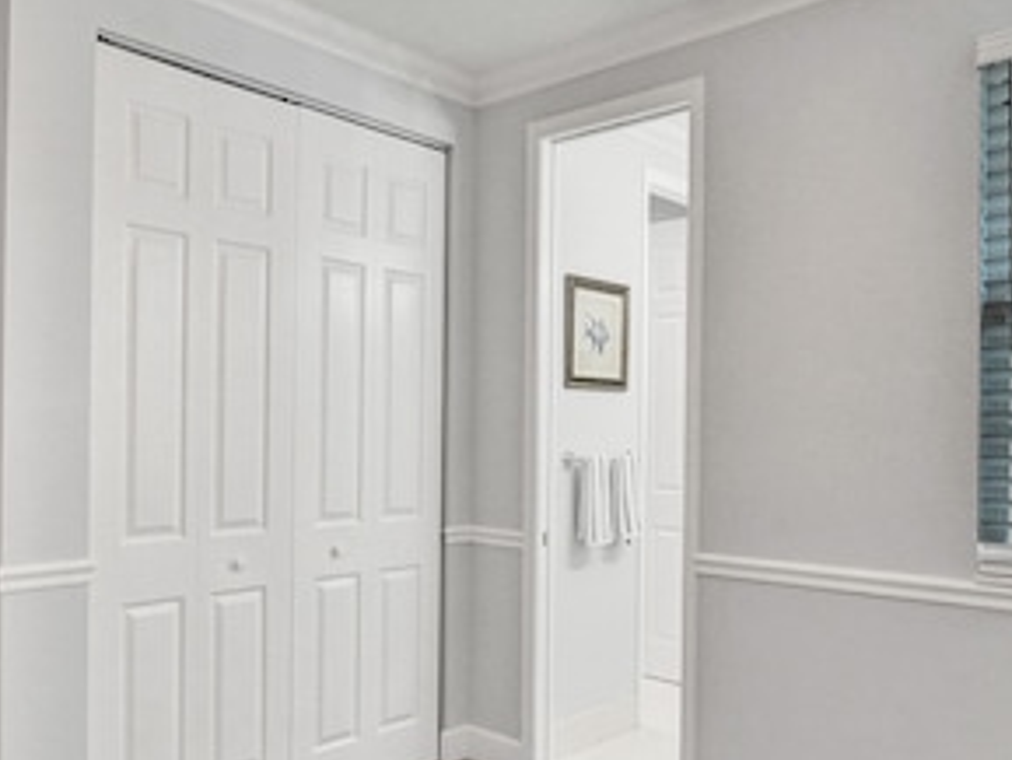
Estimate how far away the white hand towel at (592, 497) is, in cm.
395.1
